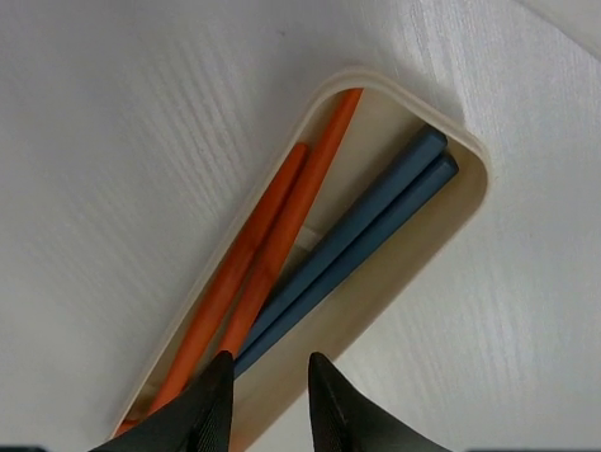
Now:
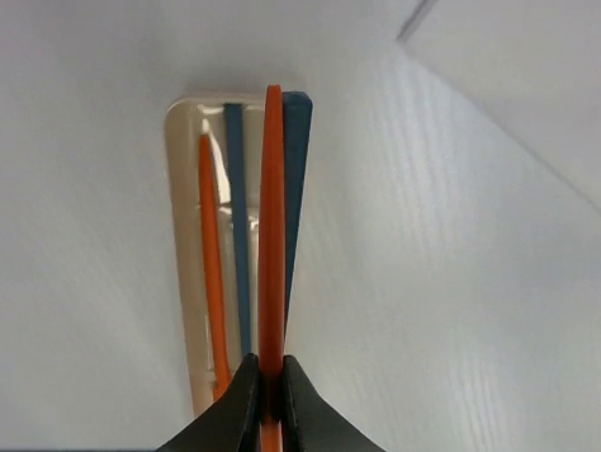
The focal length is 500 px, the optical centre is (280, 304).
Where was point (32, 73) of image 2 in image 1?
out of view
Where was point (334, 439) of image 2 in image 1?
on the gripper
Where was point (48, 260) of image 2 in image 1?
out of view
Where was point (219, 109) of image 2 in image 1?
moved
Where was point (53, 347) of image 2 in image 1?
[24, 407]
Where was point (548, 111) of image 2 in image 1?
out of view
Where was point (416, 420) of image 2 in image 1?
out of view
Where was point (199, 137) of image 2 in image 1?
moved
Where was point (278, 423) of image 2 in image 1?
on the gripper
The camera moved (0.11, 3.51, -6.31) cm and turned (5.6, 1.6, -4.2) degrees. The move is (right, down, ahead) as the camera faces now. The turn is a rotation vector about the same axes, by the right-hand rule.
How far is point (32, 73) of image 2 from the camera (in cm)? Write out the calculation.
Match in image 1: out of view, so can't triangulate
Estimated depth ≈ 19.7 cm
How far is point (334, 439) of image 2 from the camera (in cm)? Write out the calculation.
Match in image 1: it moves with the camera, so can't triangulate
Estimated depth ≈ 8.6 cm
